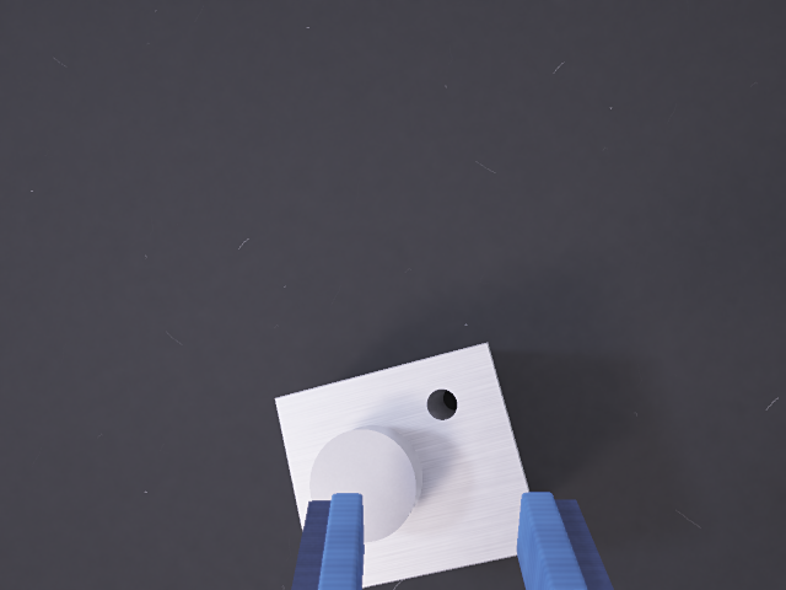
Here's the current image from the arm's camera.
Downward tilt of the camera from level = 77°
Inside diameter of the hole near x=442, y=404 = 11 millimeters
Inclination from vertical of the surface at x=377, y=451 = 90°
